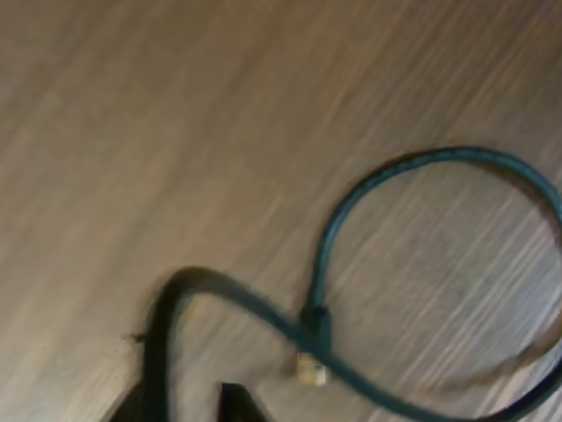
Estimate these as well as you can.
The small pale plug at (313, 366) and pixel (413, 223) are 7.7 cm apart.
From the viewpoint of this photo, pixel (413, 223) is 24.2 cm away.
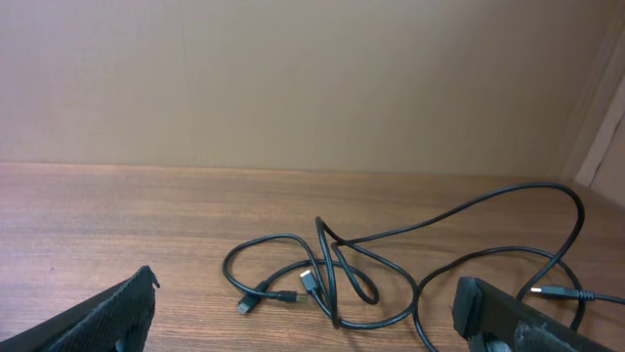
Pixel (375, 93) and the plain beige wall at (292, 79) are 15.3 cm apart.
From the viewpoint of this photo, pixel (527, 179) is 63.3 cm away.
